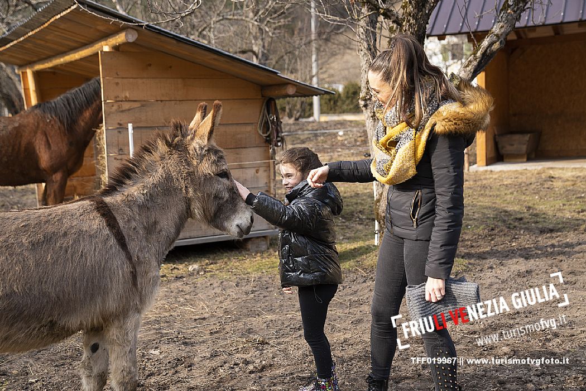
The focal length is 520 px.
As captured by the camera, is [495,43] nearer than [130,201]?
No

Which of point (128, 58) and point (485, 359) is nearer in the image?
point (485, 359)

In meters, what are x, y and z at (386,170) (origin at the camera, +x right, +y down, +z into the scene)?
(0.51, -0.14, 2.88)

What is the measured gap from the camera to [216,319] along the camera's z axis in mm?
5141

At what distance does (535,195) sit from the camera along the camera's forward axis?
998 cm

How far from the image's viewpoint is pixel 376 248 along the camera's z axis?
706 cm

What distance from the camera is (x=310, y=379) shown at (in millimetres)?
3746

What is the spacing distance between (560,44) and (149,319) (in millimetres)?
13508

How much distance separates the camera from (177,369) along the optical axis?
404 centimetres

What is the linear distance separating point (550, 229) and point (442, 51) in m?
18.0

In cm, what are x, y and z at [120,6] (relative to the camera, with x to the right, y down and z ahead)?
(-389, -424, 1180)

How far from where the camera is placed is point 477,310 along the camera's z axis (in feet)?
15.2

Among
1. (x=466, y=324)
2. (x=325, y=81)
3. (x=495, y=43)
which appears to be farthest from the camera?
(x=325, y=81)

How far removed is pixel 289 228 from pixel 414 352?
173cm

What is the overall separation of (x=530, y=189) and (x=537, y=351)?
7.35 meters

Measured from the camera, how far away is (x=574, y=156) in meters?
14.3

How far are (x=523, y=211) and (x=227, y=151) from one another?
5.11 m

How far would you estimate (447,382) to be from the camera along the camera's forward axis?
9.32ft

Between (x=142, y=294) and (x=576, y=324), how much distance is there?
362cm

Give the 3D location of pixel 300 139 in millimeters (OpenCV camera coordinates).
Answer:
(291, -2166, 20234)

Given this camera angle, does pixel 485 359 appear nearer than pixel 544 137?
Yes

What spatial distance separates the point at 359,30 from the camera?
629 cm

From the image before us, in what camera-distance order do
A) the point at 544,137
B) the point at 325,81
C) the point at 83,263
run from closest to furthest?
the point at 83,263, the point at 544,137, the point at 325,81
